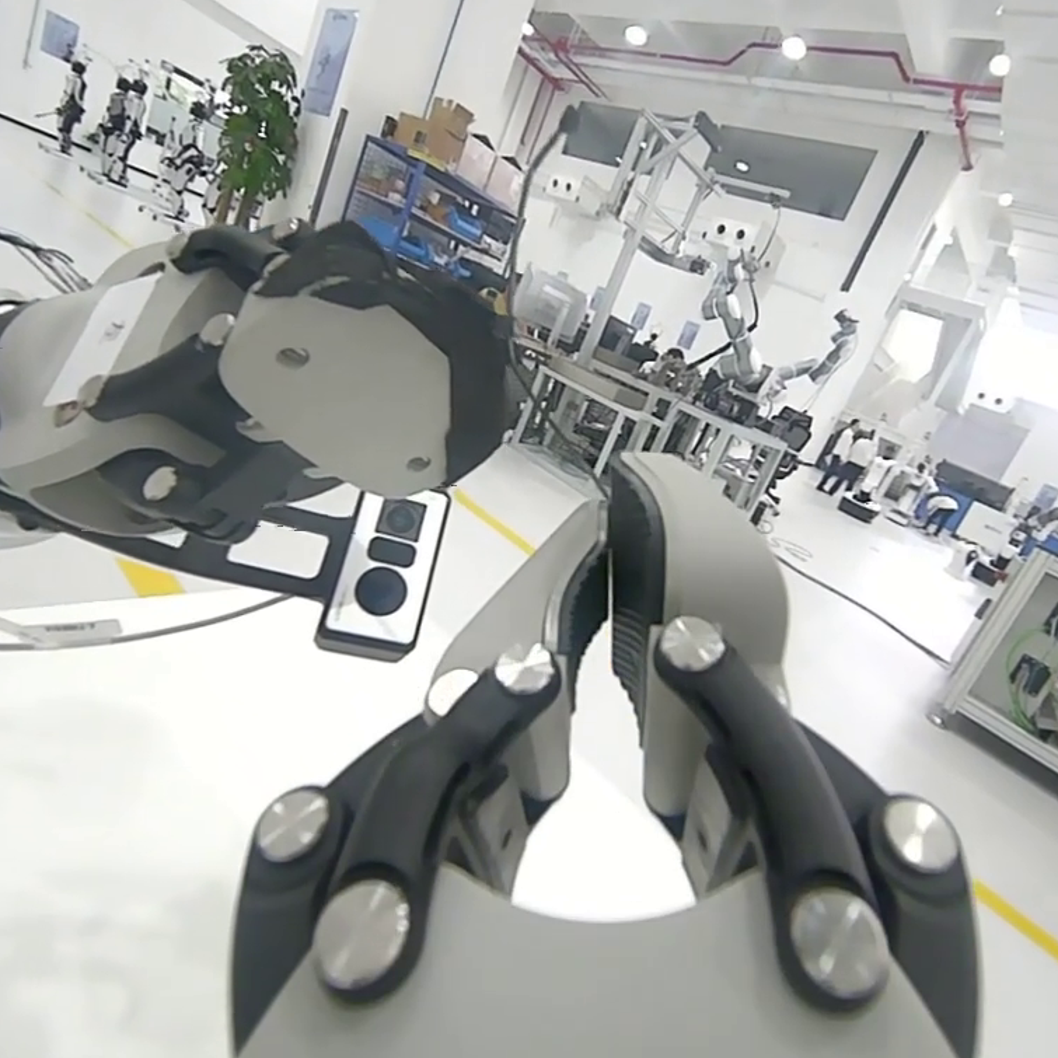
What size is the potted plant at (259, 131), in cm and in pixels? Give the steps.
Actual size ~ 123.4 cm
Opposite edges: (255, 213), (264, 46)
Apparent size = sqrt((264 - 255)**2 + (213 - 46)**2) = 167 px
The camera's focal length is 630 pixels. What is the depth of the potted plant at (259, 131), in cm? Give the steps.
Distance from the camera = focal length * actual size / apparent size = 630 * 123.4 / 167 = 465.5 cm
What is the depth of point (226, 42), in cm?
646.8
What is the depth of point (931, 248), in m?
6.400
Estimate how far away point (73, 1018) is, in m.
0.261
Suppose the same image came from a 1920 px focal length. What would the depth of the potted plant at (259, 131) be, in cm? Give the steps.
Distance from the camera = focal length * actual size / apparent size = 1920 * 123.4 / 167 = 1418.7 cm
